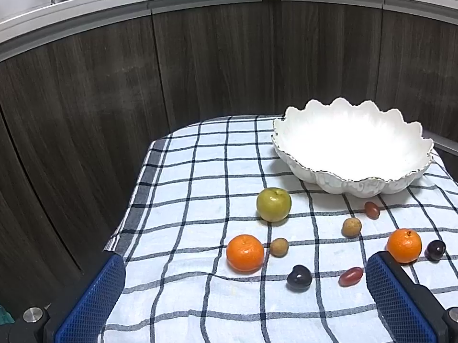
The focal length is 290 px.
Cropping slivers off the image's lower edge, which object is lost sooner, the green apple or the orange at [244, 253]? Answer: the orange
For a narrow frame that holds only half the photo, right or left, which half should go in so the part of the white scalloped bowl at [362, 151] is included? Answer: right
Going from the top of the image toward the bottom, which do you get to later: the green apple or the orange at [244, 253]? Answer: the orange
